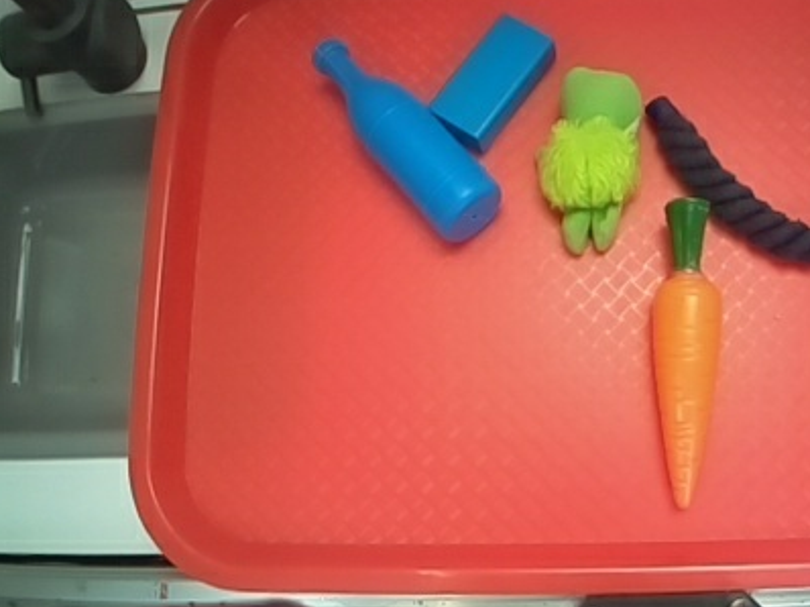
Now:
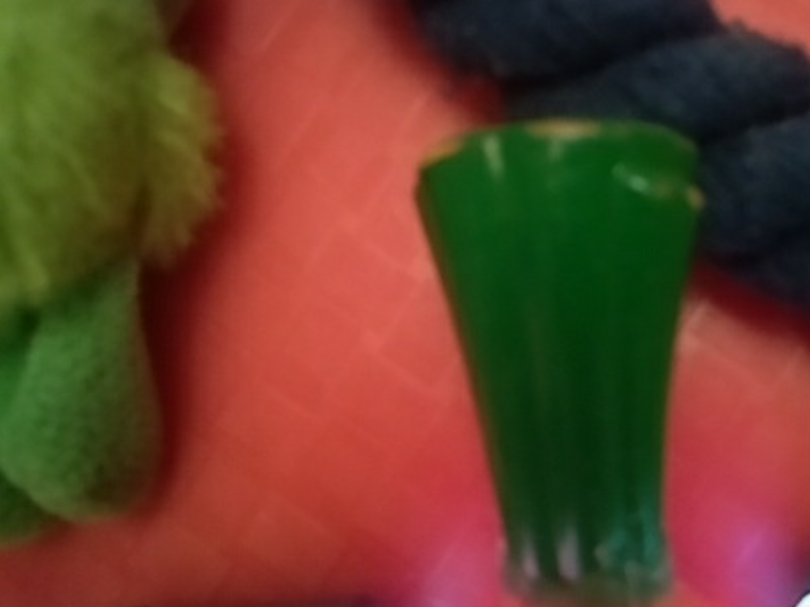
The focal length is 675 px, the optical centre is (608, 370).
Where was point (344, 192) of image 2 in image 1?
[657, 196]
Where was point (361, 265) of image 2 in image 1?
[658, 211]
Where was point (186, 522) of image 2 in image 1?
[613, 254]
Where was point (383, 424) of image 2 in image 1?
[657, 242]
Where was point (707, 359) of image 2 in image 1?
[723, 241]
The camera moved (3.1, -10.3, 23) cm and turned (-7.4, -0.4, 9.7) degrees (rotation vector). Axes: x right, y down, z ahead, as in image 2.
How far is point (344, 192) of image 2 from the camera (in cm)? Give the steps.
Match in image 1: (657, 196)
Lens distortion: small
With the camera's turn undone = (657, 196) rotated by (7.4, 0.4, -9.7) degrees = (625, 93)
Shift in x = 625 − 344 = 281 px
Pixels from centre = 625 − 608 = 17 px
Depth = (focal length × move right − pixels from centre × move ahead) ÷ shift = (675 × 3.1 − 17 × 23) ÷ 281 = (2092.5 − 391) ÷ 281 = 1701.5 ÷ 281 = 6.1 cm
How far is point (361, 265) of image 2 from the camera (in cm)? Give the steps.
Match in image 1: (658, 211)
Lens distortion: small
With the camera's turn undone = (658, 211) rotated by (7.4, 0.4, -9.7) degrees = (629, 109)
Shift in x = 629 − 361 = 268 px
Pixels from centre = 629 − 608 = 21 px
Depth = (focal length × move right − pixels from centre × move ahead) ÷ shift = (675 × 3.1 − 21 × 23) ÷ 268 = (2092.5 − 483) ÷ 268 = 1609.5 ÷ 268 = 6.0 cm
